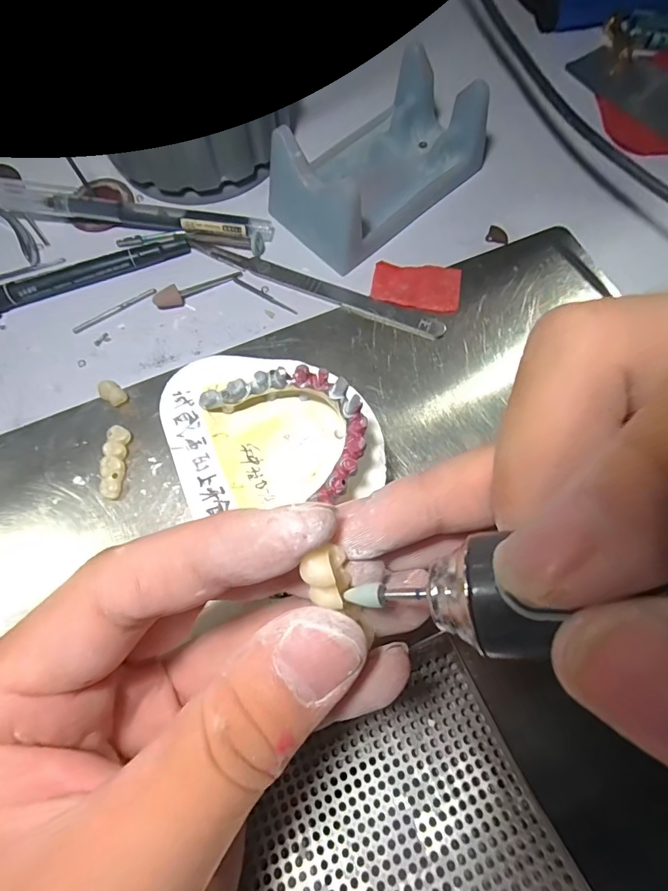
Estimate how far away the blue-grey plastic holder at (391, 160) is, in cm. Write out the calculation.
Endpoints: (291, 234), (485, 81)
Actual size ≈ 12.5 cm
Apparent size = √((485 − 291)² + (234 − 81)²) = 247 px
Focal length ≈ 440 px
Distance from the camera = focal length × actual size ÷ apparent size = 440 × 12.5 ÷ 247 = 22.3 cm
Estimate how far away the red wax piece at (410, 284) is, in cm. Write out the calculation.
Endpoints: (371, 283), (460, 294)
Actual size ≈ 4.5 cm
Apparent size = √((460 − 371)² + (294 − 283)²) = 90 px
Distance from the camera = focal length × actual size ÷ apparent size = 440 × 4.5 ÷ 90 = 22.0 cm
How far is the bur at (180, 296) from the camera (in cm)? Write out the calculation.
Endpoints: (153, 295), (241, 277)
Actual size ≈ 4.5 cm
Apparent size = √((241 − 153)² + (295 − 277)²) = 90 px
Distance from the camera = focal length × actual size ÷ apparent size = 440 × 4.5 ÷ 90 = 22.0 cm
